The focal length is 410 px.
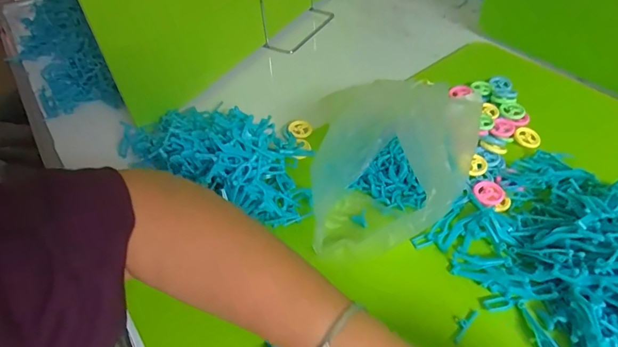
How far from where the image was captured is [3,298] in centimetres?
20.3

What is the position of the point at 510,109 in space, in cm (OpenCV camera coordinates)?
(24.3, -7.7, 49.2)

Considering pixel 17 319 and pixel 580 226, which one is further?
pixel 580 226

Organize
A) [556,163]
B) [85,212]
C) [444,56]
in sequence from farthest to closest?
1. [444,56]
2. [556,163]
3. [85,212]

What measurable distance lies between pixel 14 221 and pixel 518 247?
0.381 m

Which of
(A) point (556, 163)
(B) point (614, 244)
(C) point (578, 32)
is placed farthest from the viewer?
(C) point (578, 32)

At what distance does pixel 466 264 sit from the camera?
1.201 feet

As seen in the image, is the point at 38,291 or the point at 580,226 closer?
the point at 38,291

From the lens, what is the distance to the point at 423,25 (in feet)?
2.125

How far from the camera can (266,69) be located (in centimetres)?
60.2

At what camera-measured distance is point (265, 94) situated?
1.985 ft

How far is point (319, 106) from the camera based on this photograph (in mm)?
544

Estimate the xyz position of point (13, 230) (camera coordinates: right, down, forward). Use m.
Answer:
(-0.157, 0.030, 0.216)

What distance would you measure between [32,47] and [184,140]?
474 millimetres

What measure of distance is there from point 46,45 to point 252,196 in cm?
52.9

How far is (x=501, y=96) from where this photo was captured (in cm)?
50.1

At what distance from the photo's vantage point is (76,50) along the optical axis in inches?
23.88

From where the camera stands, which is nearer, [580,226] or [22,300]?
[22,300]

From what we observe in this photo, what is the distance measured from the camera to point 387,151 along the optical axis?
43.1 centimetres

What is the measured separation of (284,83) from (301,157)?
181mm

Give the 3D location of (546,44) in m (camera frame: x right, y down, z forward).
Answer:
(0.320, -0.174, 0.550)

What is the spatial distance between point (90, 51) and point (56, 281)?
0.483 meters

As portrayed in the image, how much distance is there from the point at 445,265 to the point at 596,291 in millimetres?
113
